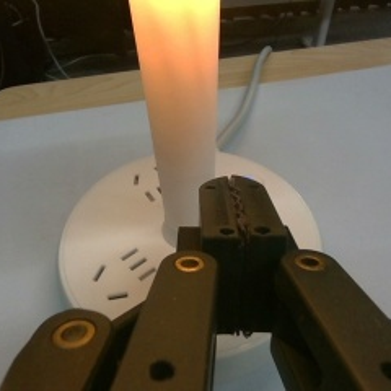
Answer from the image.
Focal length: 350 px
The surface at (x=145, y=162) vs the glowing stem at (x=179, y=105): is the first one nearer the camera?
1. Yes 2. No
2. No
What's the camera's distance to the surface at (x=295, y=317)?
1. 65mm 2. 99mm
1. 65mm
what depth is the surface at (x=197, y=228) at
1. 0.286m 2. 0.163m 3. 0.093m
3. 0.093m
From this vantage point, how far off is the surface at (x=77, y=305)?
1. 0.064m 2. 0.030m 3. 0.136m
3. 0.136m
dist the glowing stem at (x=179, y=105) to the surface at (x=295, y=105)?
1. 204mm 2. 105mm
1. 204mm
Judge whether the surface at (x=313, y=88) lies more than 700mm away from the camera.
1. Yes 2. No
2. No
